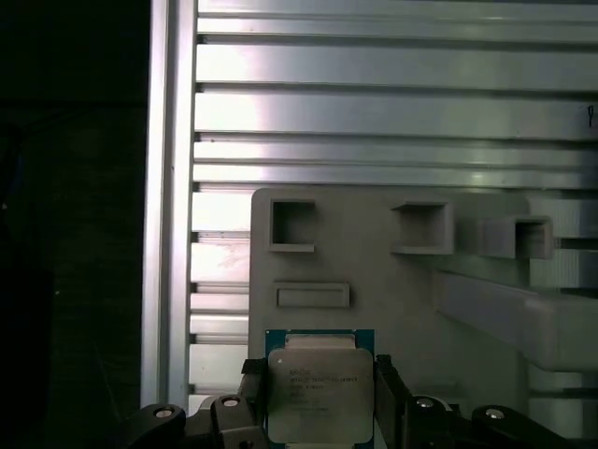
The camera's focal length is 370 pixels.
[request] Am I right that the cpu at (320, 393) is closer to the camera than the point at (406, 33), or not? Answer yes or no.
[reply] yes
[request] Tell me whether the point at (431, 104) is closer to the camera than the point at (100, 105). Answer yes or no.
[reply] yes
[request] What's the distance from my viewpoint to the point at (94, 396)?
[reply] around 112.2 cm
